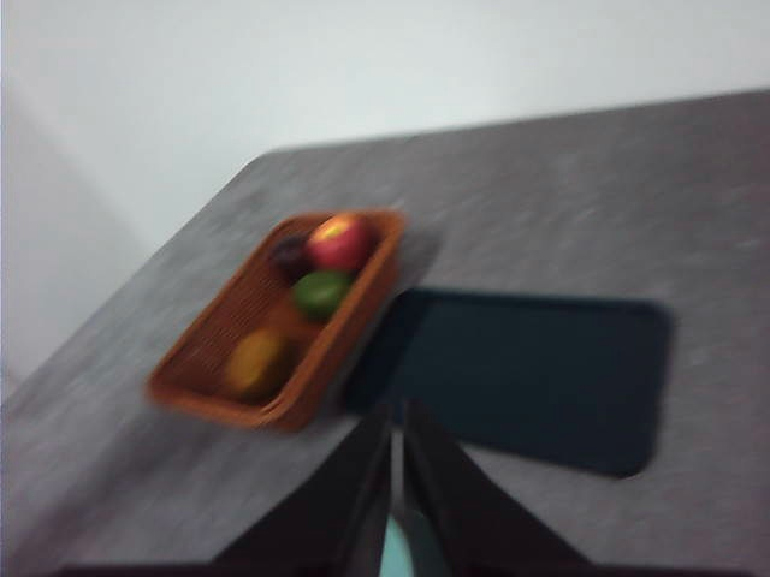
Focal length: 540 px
Q: What is the depth gap between the gripper fingertips and the bowl @ (x=397, y=557), along the approach direction only, in m?
A: The bowl @ (x=397, y=557): 0.156m.
Q: Which direction, up or down in its own view, must the hand go to point right at the bowl @ (x=397, y=557)?
A: Nudge it down.
